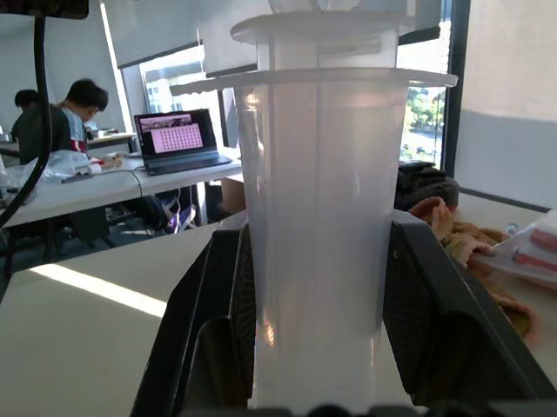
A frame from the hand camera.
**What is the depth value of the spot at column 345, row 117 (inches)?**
2.6

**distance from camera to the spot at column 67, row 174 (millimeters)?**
1295

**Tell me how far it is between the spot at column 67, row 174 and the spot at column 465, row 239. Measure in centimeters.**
136.1

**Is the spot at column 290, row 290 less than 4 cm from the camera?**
No.

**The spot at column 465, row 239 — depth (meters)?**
0.392

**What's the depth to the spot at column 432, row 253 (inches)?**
2.7

